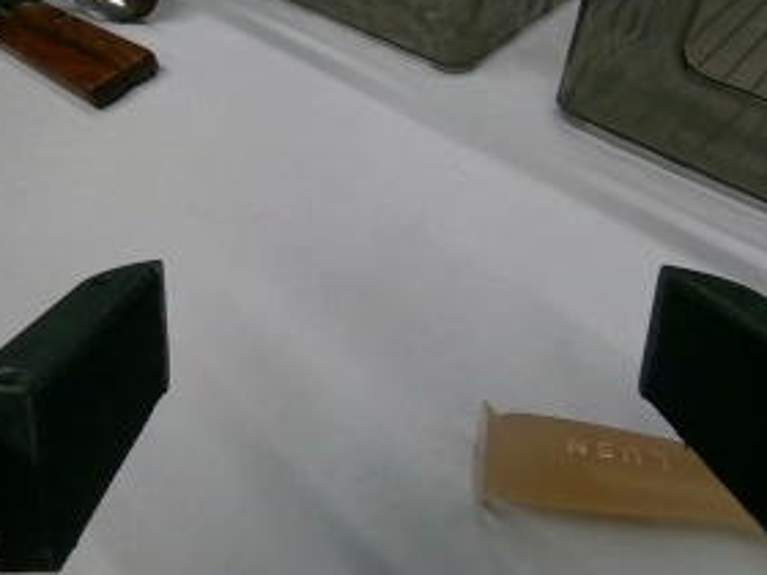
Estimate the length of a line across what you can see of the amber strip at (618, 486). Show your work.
Actual size ~ 1.7 cm
Opposite edges: (614, 518), (627, 432)
Size in pixels = sqrt((627 - 614)**2 + (518 - 432)**2) = 87 px
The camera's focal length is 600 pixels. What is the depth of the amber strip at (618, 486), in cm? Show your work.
Distance = focal length * actual size / size in pixels = 600 * 1.7 / 87 = 11.7 cm
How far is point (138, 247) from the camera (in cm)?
18.2
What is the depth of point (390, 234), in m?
0.179
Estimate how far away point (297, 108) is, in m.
0.223
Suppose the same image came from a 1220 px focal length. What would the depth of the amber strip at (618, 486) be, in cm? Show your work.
Distance = focal length * actual size / size in pixels = 1220 * 1.7 / 87 = 23.8 cm
